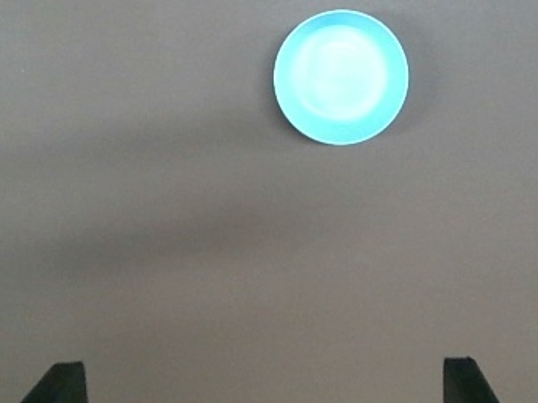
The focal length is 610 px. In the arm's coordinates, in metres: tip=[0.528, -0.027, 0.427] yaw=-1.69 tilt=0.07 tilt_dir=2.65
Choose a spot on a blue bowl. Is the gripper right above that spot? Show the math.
Blue bowl: at (341, 69)
Where the gripper would land: (301, 131)
Offset right in the image ≈ 0.038 m
Offset up in the image ≈ 0.057 m
Image right, in the arm's axes = (cos(yaw), sin(yaw)) = (cos(-1.69), sin(-1.69)) = (-0.119, -0.993)
Image up, in the arm's axes = (-sin(yaw), cos(yaw)) = (0.993, -0.119)
Move = offset right × image right + offset up × image up = 0.038 × (-0.119, -0.993) + 0.057 × (0.993, -0.119) = (0.052, -0.045) m
New position = tip + move = (0.528, -0.027) + (0.052, -0.045) = (0.580, -0.072) m
Distance to move = √(0.052² + (-0.045)²) = 0.069 m
Lined up (within 0.02 m)? 0.069 ≥ 0.02, so no
